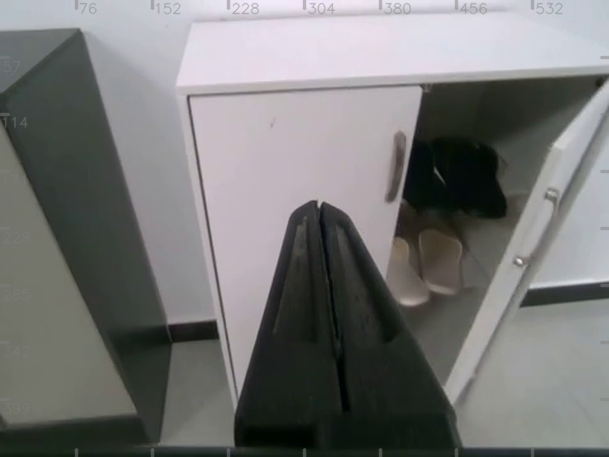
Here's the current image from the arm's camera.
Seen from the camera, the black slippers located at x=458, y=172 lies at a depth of 61.5 cm.
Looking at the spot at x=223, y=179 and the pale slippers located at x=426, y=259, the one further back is the pale slippers located at x=426, y=259.
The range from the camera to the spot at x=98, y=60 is 59.1 cm.
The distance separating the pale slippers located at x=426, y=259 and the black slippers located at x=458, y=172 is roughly 20.3 cm.
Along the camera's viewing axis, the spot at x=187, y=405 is 90.2 cm out.
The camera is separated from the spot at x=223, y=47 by 47.2 cm.
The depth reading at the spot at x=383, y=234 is 52.4 cm.
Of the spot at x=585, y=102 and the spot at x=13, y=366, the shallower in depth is the spot at x=585, y=102.
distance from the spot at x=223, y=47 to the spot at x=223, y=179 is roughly 15.7 cm
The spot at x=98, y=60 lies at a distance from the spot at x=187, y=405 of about 70.5 cm.
